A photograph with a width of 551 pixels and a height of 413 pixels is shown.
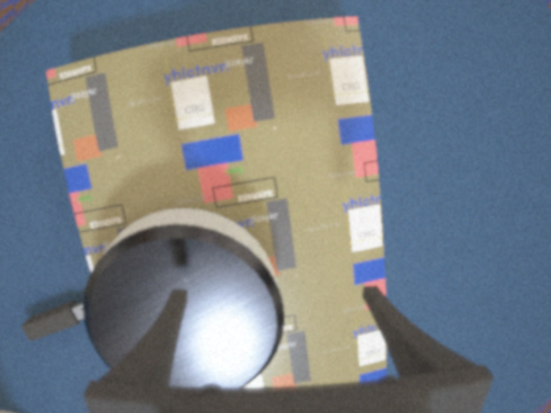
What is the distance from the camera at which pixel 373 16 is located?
198 millimetres

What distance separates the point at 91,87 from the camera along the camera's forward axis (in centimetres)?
15.6

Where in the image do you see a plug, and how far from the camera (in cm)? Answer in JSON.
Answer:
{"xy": [53, 320], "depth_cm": 20.0}

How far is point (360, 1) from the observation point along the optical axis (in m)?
0.195

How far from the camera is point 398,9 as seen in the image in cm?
19.9

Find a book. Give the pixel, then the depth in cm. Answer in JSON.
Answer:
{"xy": [245, 163], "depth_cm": 17.3}

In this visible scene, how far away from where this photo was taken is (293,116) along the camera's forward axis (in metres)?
0.171

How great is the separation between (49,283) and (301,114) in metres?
0.175

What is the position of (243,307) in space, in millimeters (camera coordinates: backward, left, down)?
(-150, 12, 39)

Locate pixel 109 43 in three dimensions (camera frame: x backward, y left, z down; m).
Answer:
(-0.183, 0.087, -0.086)

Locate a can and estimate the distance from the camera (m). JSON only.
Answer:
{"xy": [218, 296], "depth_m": 0.148}

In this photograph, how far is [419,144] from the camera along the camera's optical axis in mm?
218

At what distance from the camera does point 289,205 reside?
0.590 feet

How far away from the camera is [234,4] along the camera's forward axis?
188 millimetres

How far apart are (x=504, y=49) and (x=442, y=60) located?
0.169 ft
